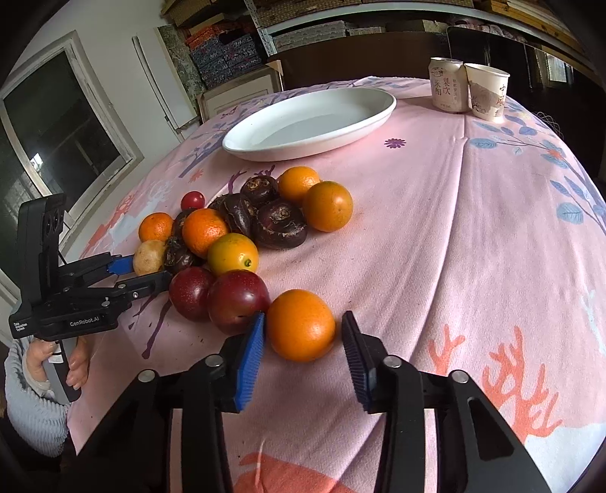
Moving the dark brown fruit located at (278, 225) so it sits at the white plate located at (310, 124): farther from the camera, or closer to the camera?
farther
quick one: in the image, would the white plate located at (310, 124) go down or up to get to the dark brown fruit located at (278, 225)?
down
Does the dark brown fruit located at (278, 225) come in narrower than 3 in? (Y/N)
Y
